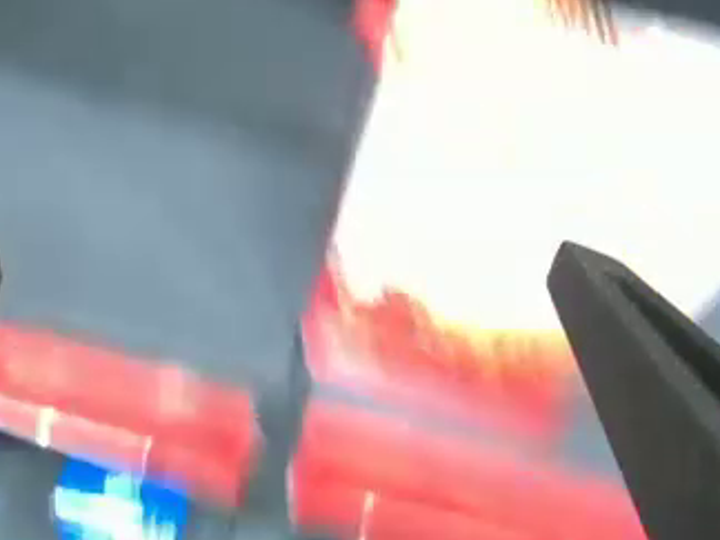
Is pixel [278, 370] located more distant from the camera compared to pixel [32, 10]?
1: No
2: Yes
1
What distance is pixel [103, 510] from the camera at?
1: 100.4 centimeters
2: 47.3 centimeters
2
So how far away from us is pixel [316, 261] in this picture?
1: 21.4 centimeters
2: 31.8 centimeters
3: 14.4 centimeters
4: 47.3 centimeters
2
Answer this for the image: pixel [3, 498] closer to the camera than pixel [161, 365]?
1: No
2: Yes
1
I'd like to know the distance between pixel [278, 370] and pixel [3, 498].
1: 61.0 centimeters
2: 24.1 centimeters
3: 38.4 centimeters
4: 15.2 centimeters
3
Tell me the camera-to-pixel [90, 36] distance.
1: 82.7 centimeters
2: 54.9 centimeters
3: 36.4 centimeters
3
